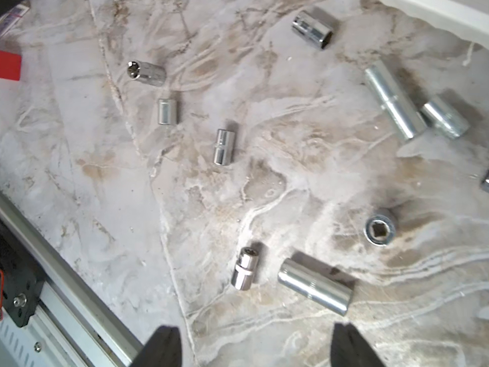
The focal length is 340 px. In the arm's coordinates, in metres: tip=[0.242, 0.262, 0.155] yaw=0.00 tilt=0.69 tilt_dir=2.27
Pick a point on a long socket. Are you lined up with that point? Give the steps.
Long socket: pixel (316, 286)
Where the gripper would land, going straight down: (361, 245)
Gap right in the image ~ -0.026 m
Gap up in the image ~ -0.024 m
Image right, in the arm's axes = (cos(yaw), sin(yaw)) = (cos(0.00), sin(0.00)) = (1.000, 0.000)
Image up, in the arm's axes = (-sin(yaw), cos(yaw)) = (0.000, 1.000)
Move = gap right * image right + gap up * image up = -0.026 * (1.000, 0.000) + (-0.024) * (0.000, 1.000) = (-0.026, -0.024) m
Target = tip + move = (0.242, 0.262) + (-0.026, -0.024) = (0.216, 0.238) m
Length of the move = sqrt((-0.026)**2 + (-0.024)**2) = 0.035 m
Lined up (within 0.02 m)? 0.035 >= 0.02, so no
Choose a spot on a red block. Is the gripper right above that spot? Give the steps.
Red block: pixel (0, 64)
Where the gripper would land, going straight down: (361, 245)
Gap right in the image ~ -0.387 m
Gap up in the image ~ 0.152 m
Image right, in the arm's axes = (cos(yaw), sin(yaw)) = (cos(0.00), sin(0.00)) = (1.000, 0.000)
Image up, in the arm's axes = (-sin(yaw), cos(yaw)) = (0.000, 1.000)
Move = gap right * image right + gap up * image up = -0.387 * (1.000, 0.000) + 0.152 * (0.000, 1.000) = (-0.387, 0.152) m
Target = tip + move = (0.242, 0.262) + (-0.387, 0.152) = (-0.145, 0.414) m
Length of the move = sqrt((-0.387)**2 + 0.152**2) = 0.416 m
Lined up (within 0.02 m)? 0.416 >= 0.02, so no
